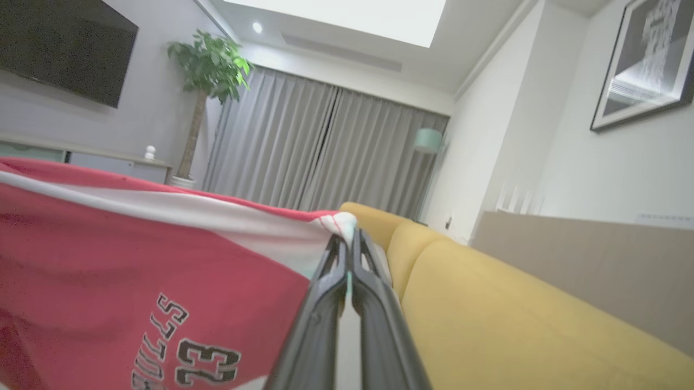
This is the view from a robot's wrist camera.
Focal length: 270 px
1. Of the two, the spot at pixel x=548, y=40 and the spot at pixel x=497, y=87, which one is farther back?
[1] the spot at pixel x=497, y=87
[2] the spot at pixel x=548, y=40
[1] the spot at pixel x=497, y=87
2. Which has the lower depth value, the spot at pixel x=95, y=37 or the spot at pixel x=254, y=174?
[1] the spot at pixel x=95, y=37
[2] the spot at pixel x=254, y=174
[1] the spot at pixel x=95, y=37
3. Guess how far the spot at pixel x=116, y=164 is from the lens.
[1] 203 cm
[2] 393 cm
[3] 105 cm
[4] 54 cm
[1] 203 cm
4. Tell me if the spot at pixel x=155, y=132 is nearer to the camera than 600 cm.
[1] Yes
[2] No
[1] Yes
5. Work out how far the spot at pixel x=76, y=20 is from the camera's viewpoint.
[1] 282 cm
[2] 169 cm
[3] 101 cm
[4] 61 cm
[2] 169 cm
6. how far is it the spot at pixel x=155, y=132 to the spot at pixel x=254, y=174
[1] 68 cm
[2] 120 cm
[2] 120 cm
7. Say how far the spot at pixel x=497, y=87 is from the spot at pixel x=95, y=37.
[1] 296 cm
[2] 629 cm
[1] 296 cm
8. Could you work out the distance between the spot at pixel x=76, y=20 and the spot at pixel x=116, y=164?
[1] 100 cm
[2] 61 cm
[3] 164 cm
[1] 100 cm
